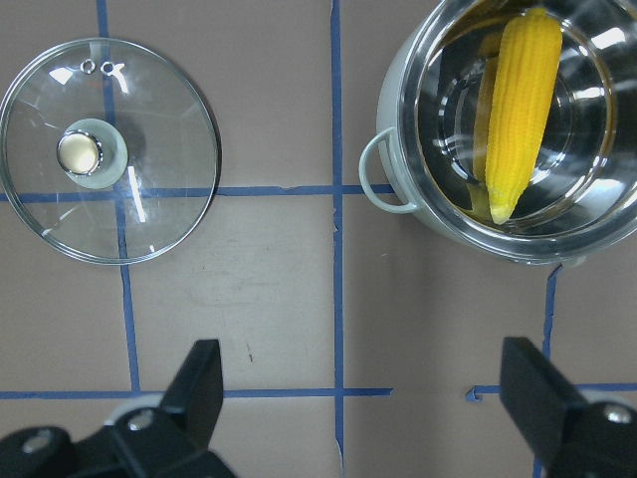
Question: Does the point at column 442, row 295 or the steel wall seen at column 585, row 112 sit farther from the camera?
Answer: The point at column 442, row 295

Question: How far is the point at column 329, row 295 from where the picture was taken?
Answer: 503 mm

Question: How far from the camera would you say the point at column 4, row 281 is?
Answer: 499 mm

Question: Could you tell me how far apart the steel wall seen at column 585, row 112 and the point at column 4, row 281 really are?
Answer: 614 mm

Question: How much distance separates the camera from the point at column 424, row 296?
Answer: 504 mm

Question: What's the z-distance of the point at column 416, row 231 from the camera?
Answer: 495 mm

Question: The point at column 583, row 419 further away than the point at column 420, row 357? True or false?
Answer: False

